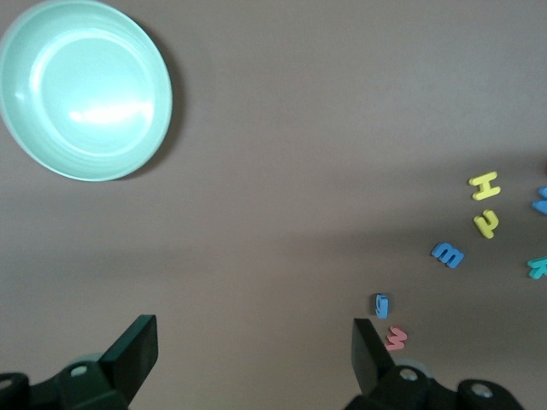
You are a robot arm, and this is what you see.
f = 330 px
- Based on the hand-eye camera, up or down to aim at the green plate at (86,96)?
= up
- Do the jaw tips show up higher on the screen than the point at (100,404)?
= yes
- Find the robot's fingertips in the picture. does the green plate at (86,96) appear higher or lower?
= higher
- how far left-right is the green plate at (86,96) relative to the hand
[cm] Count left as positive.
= 22
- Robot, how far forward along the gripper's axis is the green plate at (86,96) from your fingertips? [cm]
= 25
